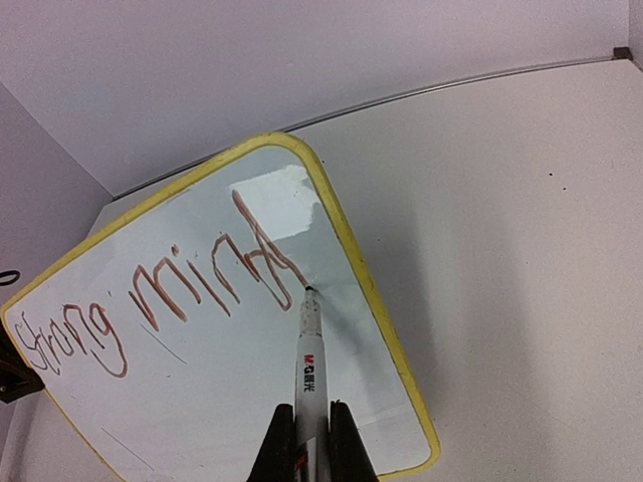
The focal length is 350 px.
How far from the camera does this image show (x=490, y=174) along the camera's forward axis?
0.32 metres

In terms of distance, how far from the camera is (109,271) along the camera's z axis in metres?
0.17

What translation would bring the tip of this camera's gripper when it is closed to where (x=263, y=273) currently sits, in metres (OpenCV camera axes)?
(-0.024, -0.038, 0.056)

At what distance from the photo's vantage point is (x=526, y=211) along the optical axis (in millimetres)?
273

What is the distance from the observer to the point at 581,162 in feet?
0.89

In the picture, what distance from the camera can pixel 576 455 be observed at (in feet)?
0.49

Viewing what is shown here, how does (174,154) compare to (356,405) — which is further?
(174,154)

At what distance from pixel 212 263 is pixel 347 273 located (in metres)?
0.06

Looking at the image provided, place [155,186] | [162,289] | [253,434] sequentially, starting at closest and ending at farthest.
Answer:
[162,289] → [253,434] → [155,186]

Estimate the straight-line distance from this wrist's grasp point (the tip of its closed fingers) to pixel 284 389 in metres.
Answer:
0.08

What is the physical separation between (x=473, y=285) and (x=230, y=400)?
0.661 ft

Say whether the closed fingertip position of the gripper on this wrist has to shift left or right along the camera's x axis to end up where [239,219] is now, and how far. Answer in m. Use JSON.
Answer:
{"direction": "left", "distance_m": 0.034}

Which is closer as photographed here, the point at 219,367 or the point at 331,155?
the point at 219,367

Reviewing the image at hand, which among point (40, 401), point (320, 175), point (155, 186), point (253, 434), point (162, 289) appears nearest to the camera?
point (320, 175)

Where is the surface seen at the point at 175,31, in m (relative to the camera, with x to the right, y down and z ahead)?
(-0.222, -0.339, 0.452)

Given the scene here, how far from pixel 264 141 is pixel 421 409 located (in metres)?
0.15

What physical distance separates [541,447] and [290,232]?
0.21 m

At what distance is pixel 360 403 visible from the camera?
0.544 feet

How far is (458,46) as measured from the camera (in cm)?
42.1

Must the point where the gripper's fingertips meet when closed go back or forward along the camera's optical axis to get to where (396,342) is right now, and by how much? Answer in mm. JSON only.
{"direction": "forward", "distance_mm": 57}

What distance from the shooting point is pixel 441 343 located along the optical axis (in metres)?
0.24

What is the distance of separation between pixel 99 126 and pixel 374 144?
604 millimetres

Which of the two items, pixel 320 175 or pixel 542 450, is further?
pixel 542 450

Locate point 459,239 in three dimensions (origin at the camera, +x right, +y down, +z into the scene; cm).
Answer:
(12.9, -0.4, 29.1)

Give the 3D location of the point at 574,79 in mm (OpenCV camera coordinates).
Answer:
(344, -217, 334)

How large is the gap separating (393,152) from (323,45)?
21.1 cm

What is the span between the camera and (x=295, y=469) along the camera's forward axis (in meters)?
0.07
